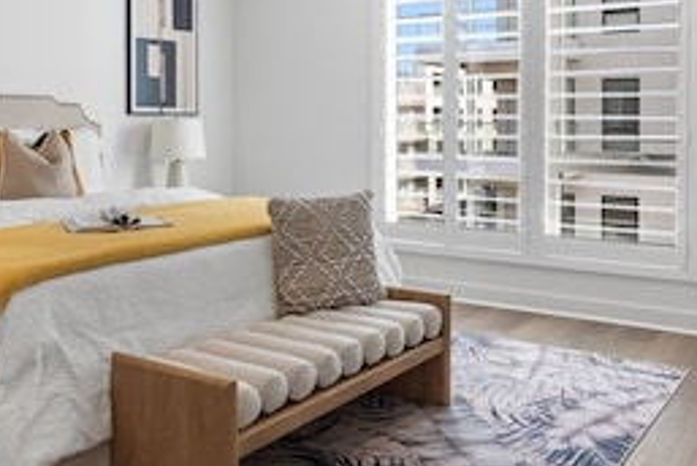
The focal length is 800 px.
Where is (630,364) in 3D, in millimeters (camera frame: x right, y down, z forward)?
(1286, 578, 3727)

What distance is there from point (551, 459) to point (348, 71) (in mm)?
3171

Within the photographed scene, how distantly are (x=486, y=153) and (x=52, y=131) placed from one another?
2.45 m

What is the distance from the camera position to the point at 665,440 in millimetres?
2919

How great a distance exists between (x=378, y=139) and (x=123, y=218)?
8.34ft

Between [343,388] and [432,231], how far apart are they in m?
2.57

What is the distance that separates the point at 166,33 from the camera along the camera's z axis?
17.1 feet

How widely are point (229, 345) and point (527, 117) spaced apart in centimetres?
264

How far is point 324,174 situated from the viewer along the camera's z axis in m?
5.46

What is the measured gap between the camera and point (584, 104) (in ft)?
14.3

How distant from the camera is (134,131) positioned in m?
5.11

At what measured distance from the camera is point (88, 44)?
473cm

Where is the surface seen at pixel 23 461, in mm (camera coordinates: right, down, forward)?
(-833, 574, 2154)

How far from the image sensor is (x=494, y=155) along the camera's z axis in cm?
474

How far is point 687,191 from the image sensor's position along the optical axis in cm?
414

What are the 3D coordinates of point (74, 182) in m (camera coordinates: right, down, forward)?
(-1.35, -0.27, 3.99)

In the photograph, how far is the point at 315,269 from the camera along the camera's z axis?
301 centimetres

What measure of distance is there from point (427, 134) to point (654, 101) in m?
1.41
